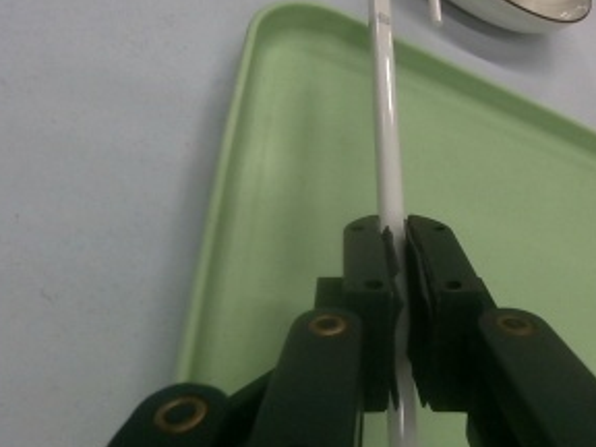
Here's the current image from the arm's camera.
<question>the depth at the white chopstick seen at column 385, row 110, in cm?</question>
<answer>about 12.1 centimeters</answer>
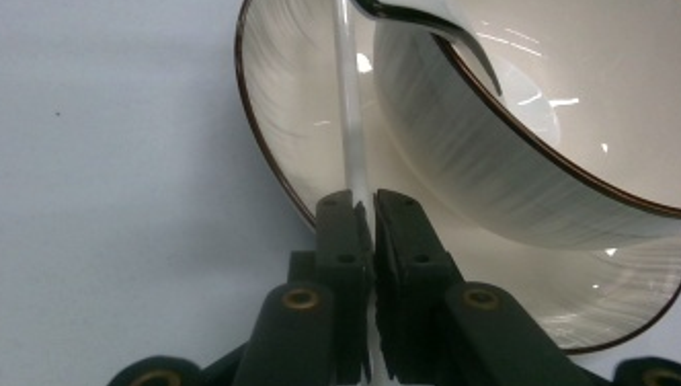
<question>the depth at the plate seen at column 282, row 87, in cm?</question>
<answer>about 15.8 centimeters</answer>
